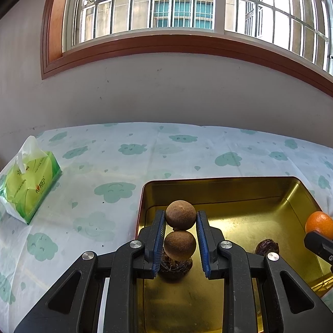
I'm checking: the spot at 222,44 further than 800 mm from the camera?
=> nope
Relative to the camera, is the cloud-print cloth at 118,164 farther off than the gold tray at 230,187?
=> yep
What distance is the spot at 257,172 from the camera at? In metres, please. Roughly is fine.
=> around 0.28 m
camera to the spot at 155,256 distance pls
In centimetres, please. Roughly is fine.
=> around 7 cm
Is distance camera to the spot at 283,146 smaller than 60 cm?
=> yep
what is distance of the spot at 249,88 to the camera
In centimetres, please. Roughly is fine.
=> around 45 cm
